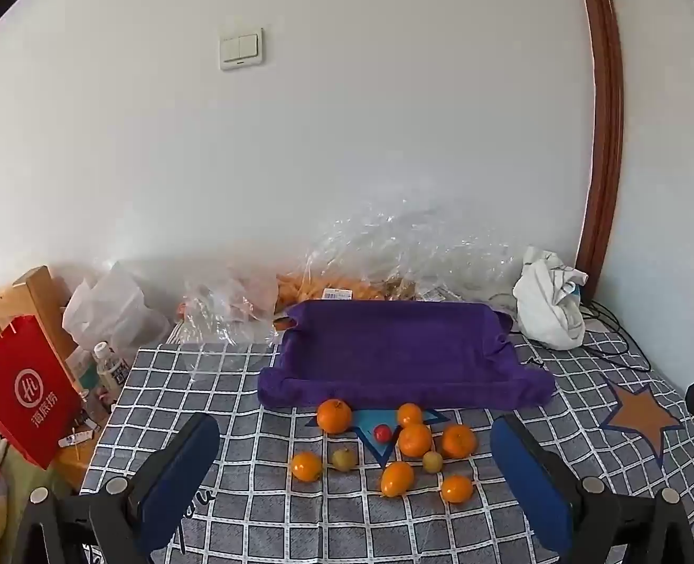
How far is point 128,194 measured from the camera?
0.602 m

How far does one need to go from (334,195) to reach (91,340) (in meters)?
0.597

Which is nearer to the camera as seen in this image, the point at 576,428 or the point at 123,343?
the point at 576,428

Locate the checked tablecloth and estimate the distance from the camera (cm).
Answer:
(307, 553), 22.3 cm

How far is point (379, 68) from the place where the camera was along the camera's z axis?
20.81 inches

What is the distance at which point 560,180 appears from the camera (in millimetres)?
620

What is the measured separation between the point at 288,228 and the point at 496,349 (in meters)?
0.458

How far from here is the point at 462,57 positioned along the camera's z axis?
1.688 ft

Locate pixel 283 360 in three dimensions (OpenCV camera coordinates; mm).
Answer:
(-88, 108, 432)

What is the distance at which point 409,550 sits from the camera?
22.2 centimetres

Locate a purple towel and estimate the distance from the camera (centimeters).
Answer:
(402,357), 48.0 centimeters

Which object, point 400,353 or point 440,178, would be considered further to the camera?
point 440,178

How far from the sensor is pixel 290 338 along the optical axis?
1.564 feet

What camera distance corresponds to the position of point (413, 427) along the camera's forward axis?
1.084ft

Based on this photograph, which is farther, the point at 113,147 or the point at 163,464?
the point at 113,147

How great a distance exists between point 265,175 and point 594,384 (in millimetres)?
704

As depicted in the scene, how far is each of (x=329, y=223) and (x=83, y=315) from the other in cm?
55.3

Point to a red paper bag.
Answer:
[25, 394]

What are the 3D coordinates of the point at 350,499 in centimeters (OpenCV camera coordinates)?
(0.3, 22.2, 27.9)

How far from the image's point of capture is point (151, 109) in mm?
527
